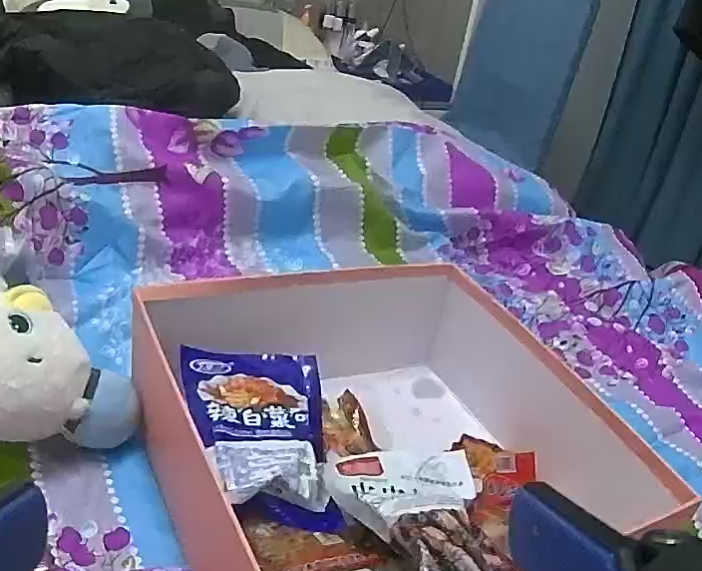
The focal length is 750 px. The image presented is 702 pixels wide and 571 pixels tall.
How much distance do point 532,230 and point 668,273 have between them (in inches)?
7.93

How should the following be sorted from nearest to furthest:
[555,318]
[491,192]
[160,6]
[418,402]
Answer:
[418,402], [555,318], [491,192], [160,6]

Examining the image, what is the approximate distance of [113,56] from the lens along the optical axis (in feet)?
3.457

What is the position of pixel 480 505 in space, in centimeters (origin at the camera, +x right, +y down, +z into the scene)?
(10.1, 16.6, 54.8)

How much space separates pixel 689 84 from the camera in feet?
7.354

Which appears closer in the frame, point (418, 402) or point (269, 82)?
point (418, 402)

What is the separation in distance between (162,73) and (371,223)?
1.320ft

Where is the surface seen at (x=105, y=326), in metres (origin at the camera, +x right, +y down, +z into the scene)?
(-0.230, 0.038, 0.675)

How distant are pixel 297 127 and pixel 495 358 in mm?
435

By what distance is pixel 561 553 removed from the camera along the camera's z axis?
113mm

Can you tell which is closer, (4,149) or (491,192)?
(4,149)

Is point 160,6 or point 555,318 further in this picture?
point 160,6

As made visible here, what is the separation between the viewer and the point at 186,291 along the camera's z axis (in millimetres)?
589

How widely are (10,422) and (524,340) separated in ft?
1.362

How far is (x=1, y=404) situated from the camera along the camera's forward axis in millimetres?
475

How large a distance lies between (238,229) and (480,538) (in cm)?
50.1

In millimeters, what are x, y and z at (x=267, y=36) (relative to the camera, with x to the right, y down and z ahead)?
(-195, -609, 1746)

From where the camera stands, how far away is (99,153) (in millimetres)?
802

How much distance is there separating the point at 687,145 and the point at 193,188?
6.541ft

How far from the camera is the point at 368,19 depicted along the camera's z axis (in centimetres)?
231.5

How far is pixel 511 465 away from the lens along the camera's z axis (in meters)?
0.608

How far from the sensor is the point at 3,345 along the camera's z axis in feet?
1.592

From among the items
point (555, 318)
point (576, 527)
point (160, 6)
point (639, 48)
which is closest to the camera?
point (576, 527)
